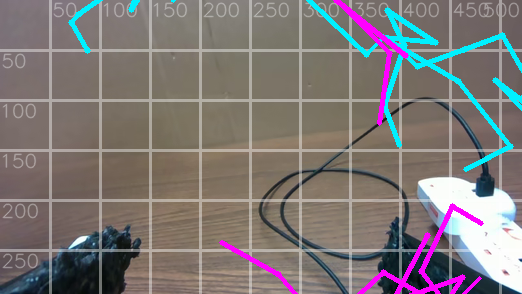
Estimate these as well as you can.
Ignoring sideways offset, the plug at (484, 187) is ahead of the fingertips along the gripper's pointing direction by 5.9 inches.
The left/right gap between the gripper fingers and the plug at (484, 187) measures 8.9 inches to the right.
